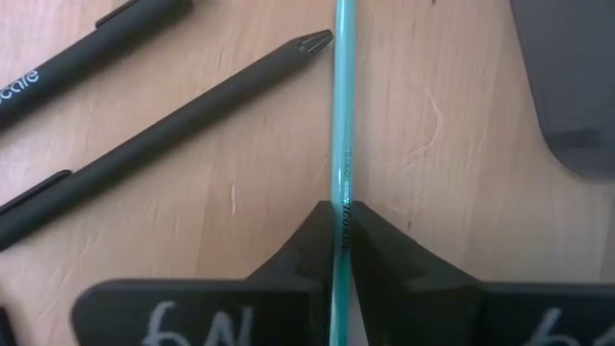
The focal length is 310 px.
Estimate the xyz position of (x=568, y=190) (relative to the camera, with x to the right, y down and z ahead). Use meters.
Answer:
(0.091, 0.006, 0.107)

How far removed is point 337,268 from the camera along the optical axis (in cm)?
10.1

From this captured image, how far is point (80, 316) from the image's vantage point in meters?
0.04

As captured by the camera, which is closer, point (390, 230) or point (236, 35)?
point (390, 230)

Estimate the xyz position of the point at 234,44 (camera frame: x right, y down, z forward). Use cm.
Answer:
(-2.5, -4.4, 10.7)

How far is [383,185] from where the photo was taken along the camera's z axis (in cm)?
10.7

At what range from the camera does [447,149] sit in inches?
4.21

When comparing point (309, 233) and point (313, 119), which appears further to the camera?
point (313, 119)

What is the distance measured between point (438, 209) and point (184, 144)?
90 mm

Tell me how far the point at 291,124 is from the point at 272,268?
0.185ft

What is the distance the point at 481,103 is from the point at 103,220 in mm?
137

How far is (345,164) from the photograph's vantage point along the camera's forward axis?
103 mm

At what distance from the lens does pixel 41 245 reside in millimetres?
105

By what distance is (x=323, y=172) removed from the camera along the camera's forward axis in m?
0.11

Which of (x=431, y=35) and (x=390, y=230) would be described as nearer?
(x=390, y=230)

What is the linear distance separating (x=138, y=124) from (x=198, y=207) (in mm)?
35

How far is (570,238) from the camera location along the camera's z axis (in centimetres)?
10.7
